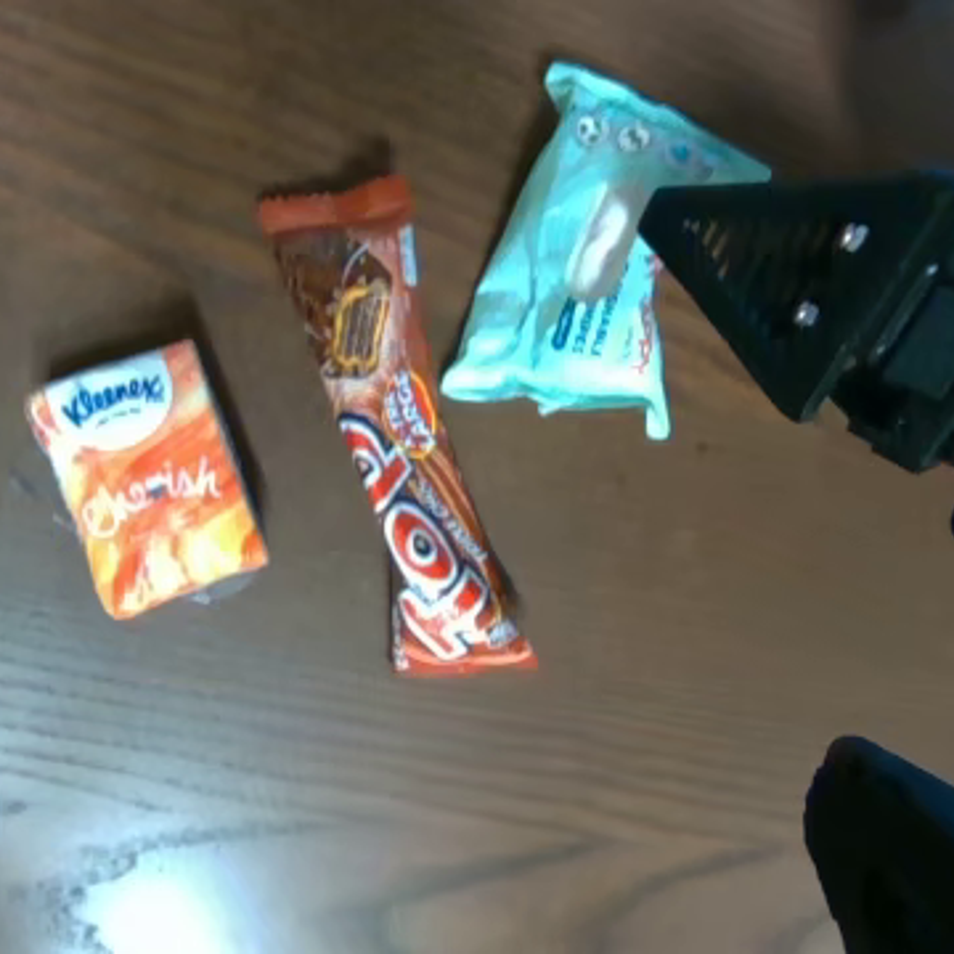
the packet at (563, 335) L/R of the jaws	Right.
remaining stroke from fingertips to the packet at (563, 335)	207 mm.
